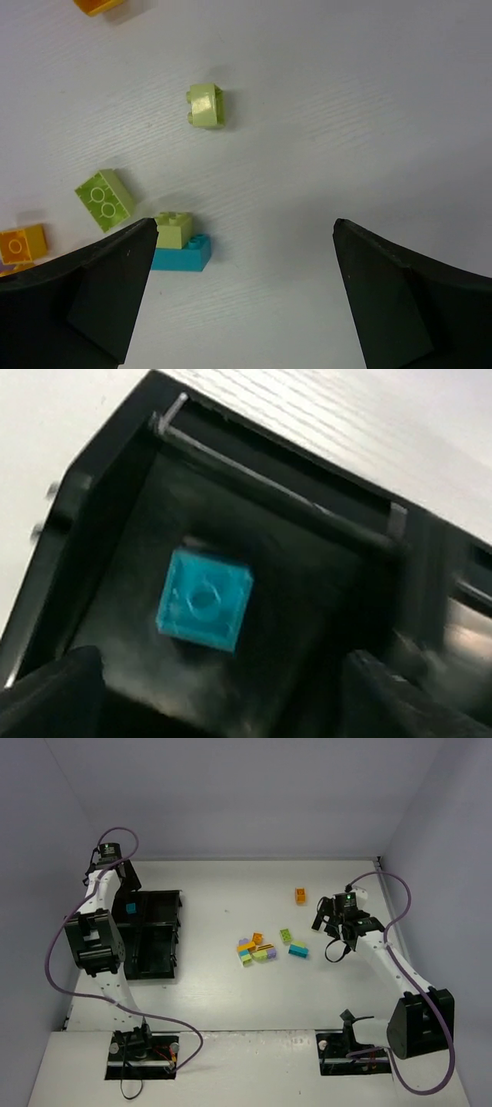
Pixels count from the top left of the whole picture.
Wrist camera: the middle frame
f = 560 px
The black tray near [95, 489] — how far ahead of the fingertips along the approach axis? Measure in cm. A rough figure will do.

5 cm

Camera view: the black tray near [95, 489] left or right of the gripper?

Left

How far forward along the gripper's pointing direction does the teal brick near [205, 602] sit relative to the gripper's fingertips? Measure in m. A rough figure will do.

0.06 m

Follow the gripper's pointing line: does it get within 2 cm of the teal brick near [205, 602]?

No

